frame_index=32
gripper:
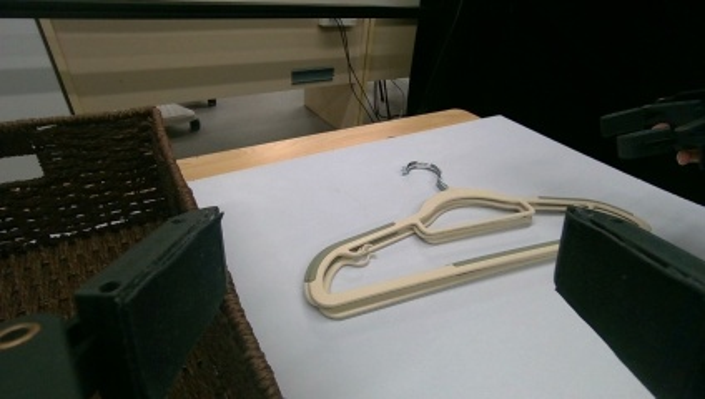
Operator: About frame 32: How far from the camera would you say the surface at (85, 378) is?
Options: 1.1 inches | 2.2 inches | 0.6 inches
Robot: 2.2 inches
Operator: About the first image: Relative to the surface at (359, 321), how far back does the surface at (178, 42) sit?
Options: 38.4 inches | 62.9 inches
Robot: 38.4 inches
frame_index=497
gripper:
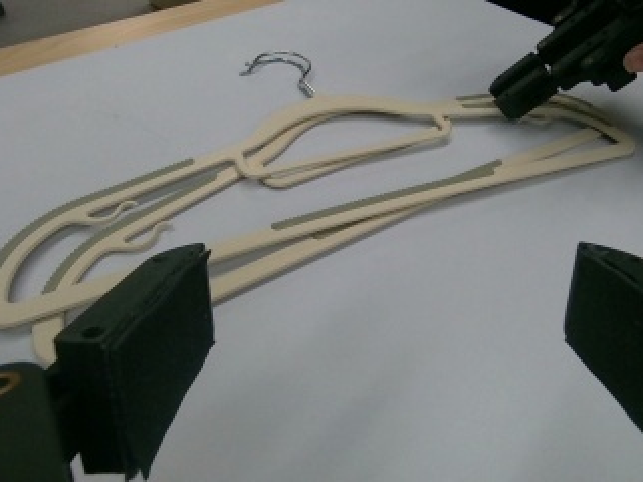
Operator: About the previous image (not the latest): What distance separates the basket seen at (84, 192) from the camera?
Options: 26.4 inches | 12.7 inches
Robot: 12.7 inches
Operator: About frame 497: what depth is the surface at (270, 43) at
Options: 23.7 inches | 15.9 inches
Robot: 15.9 inches
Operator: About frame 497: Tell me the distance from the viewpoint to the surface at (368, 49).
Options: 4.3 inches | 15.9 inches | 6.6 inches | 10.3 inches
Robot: 15.9 inches
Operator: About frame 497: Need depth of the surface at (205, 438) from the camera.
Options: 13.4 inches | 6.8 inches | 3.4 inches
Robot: 6.8 inches
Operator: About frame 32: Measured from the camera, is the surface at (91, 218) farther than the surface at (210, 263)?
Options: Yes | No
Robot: Yes
